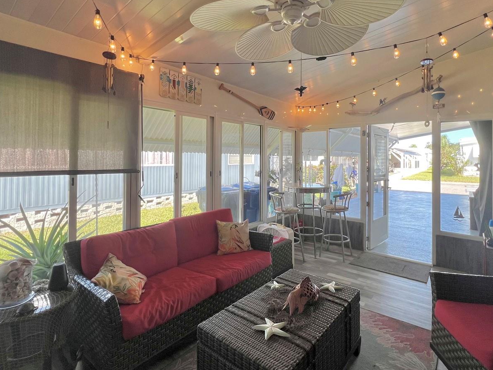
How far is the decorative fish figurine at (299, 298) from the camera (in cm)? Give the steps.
Opposite edges: (282, 309), (311, 280)
Physical size ≈ 28.8 cm
Apparent size = √((311 − 282)² + (309 − 280)²) = 41 px
Focal length ≈ 270 px
Distance = focal length × physical size ÷ apparent size = 270 × 28.8 ÷ 41 = 189.7 cm
